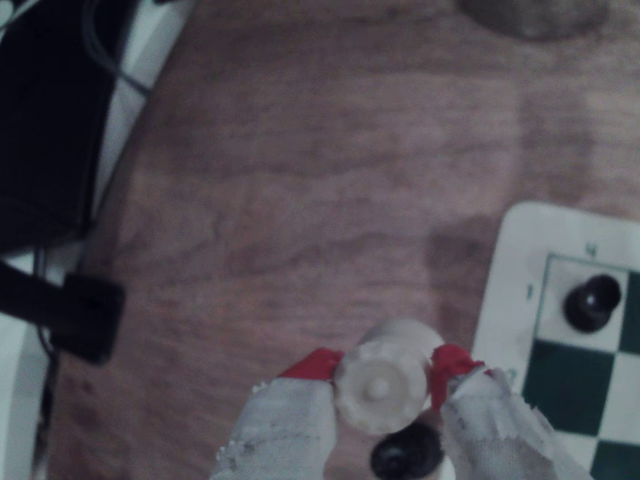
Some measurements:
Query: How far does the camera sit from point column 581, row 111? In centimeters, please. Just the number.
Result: 23.7
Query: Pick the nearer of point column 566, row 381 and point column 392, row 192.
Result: point column 566, row 381
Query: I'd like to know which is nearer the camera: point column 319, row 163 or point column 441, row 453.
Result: point column 441, row 453
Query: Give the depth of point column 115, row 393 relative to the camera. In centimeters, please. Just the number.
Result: 26.0
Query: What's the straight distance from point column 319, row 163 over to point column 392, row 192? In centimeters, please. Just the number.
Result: 4.0
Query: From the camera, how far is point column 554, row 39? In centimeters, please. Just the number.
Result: 25.4
